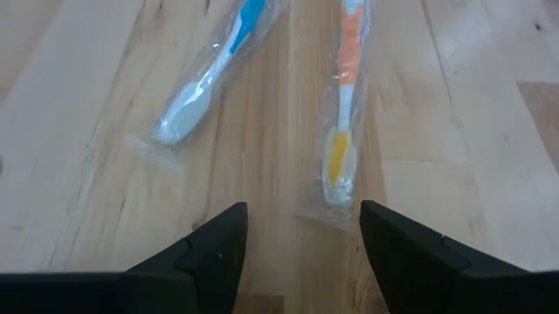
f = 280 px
- Someone who gets it wrong says the wrapped blue toothbrush at pixel (212, 78) is on which side of the gripper in the camera view, left or right?
[A] right [B] left
- A
- If the arm carries something sideways from the wrapped orange toothbrush at pixel (341, 130) to the wrapped blue toothbrush at pixel (212, 78), which direction does it move across the picture, left or right?
[A] right [B] left
- B
- If this photo were turned upside down, which would then appear lower in it: the wrapped blue toothbrush at pixel (212, 78) or the wrapped orange toothbrush at pixel (341, 130)?
[A] the wrapped orange toothbrush [B] the wrapped blue toothbrush
- B
